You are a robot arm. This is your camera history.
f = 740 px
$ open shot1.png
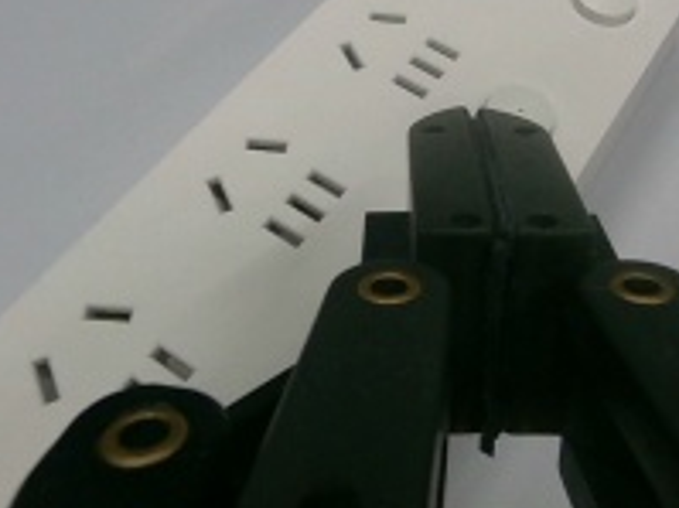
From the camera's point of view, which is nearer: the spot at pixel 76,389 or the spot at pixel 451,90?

The spot at pixel 76,389

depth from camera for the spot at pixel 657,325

2.7 inches

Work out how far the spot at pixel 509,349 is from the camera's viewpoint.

3.3 inches

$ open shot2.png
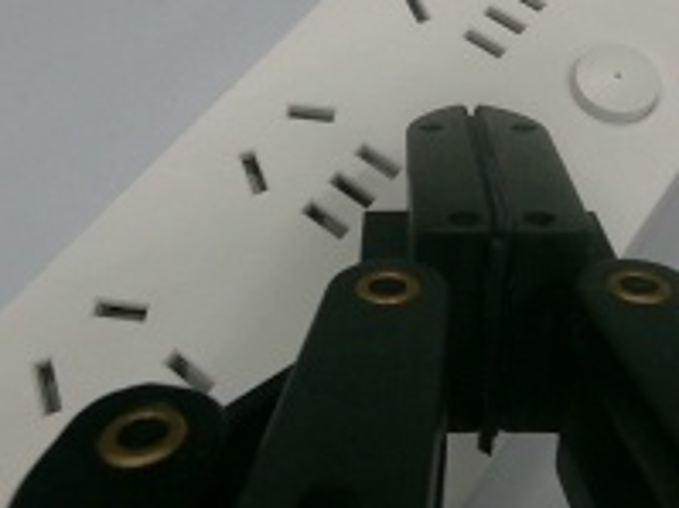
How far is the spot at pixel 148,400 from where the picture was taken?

2.7 inches

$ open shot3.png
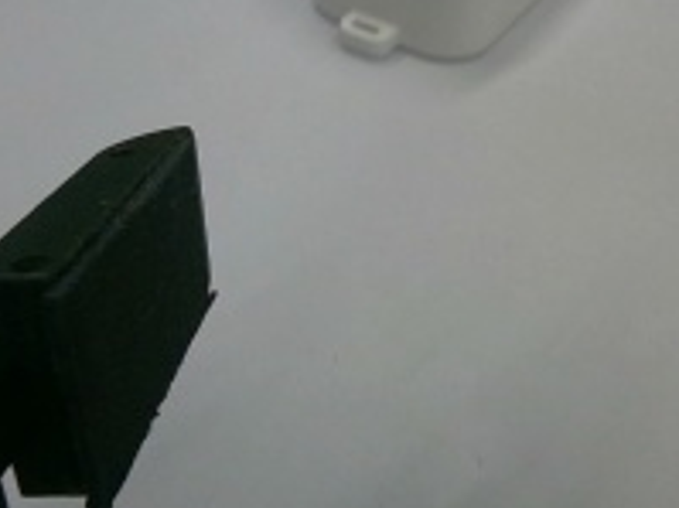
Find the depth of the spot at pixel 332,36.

10.2 inches

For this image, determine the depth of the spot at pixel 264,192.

8.3 inches

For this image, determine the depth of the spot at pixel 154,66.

9.8 inches

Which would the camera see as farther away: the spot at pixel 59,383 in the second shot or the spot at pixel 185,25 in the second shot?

The spot at pixel 185,25 in the second shot

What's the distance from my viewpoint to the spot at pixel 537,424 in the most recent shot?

6.3 inches

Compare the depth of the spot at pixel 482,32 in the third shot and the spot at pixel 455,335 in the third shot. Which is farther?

The spot at pixel 482,32 in the third shot

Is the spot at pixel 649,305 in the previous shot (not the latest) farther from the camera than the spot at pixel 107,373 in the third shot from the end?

Nope

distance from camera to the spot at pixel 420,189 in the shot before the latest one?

3.5 inches

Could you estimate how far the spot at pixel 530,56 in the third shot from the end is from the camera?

6.2 inches

